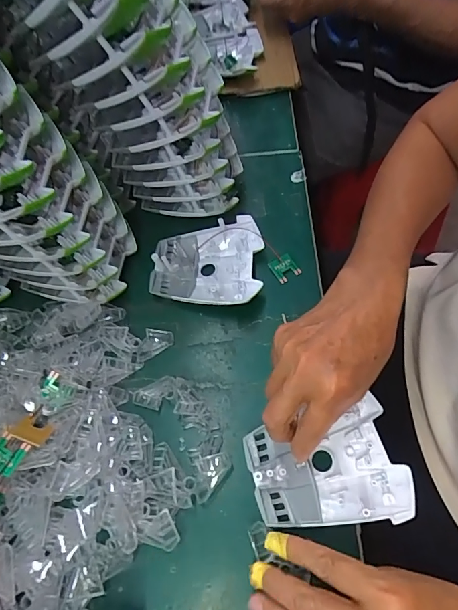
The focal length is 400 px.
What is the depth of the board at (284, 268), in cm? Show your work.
Edge pixels: (272, 260), (287, 282)
Actual size ≈ 2.7 cm
Size in pixels = √((287 − 272)² + (282 − 260)²) = 27 px
Distance = focal length × actual size ÷ size in pixels = 400 × 2.7 ÷ 27 = 40.0 cm
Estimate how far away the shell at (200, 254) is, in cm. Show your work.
Edge pixels: (149, 283), (263, 283)
Actual size ≈ 11.5 cm
Size in pixels = 263 − 149 = 114 px
Distance = focal length × actual size ÷ size in pixels = 400 × 11.5 ÷ 114 = 40.4 cm
